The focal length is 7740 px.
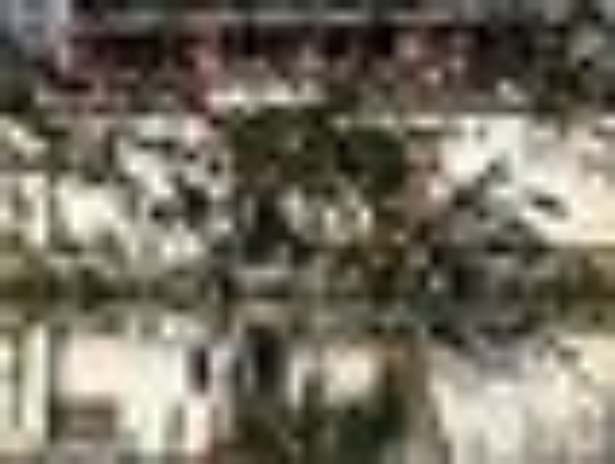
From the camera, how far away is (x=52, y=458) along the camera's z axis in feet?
100

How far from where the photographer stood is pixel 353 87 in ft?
13.4

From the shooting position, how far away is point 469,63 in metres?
4.11

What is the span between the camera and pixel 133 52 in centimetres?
404

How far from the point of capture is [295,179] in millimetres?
4121

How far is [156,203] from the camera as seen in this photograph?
4.13m

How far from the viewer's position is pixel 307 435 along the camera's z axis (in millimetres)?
32298

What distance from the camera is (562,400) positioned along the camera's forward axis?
116 feet

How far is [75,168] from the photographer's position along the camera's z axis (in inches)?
160
